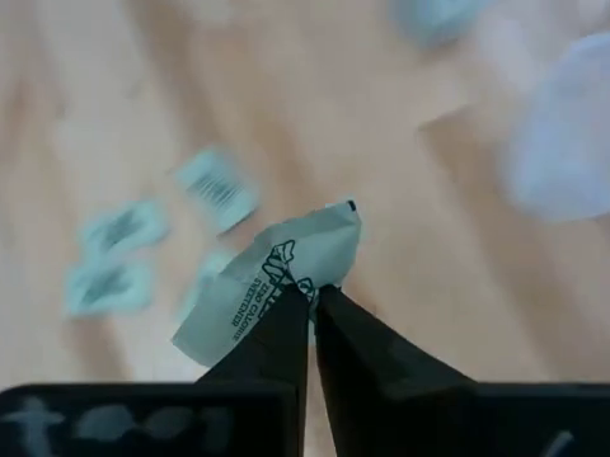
Q1. Quick one: depth of pixel x=281, y=74? Use centimeters.
A1. ~33.0 centimetres

Q2. How far back from the lens is pixel x=225, y=117? Use centimeters.
A2. ~31.9 centimetres

Q3. Which would the camera see as farther away: pixel x=305, y=108 or pixel x=66, y=290?
A3. Pixel x=305, y=108

Q4. Distance of pixel x=225, y=117 relative to pixel x=305, y=108? Use centimeters.
A4. ~6.3 centimetres

Q5. How far into the scene is pixel x=447, y=220, counting from the camera? Use centimeters.
A5. ~31.0 centimetres

Q6. Are the camera and pixel x=407, y=227 separated by more than 24 centimetres? Answer yes or no.
A6. Yes

